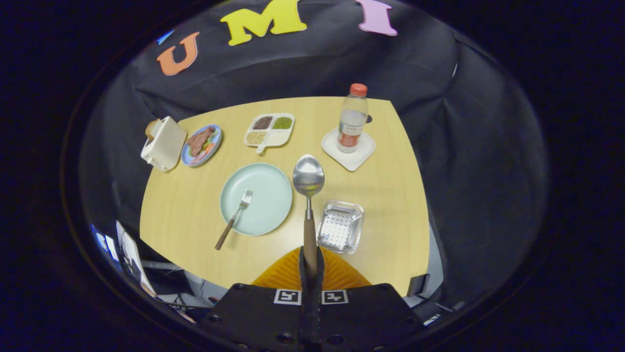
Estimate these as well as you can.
How far are the pale green plate seen at (263, 183) and the white square coaster seen at (348, 157) from each other in cm? -> ~24.4 cm
In three-dimensional space, how far apart are the fork seen at (236, 217) and the spot at (379, 184) in cm? -> ~38.3 cm
What depth would a depth sensor at the camera report for the fork seen at (236, 217) in cm? -> ~35.4 cm
Looking at this photo, what's the depth of the spot at (428, 250) in cm? -> ~28.8 cm
How far are the spot at (238, 152) and the wooden table seen at (391, 196) from each other in cm? -> ~48.1 cm
What's the as-the-crow-flies distance from the spot at (346, 87) to the spot at (435, 128) in cm? -> ~56.4 cm
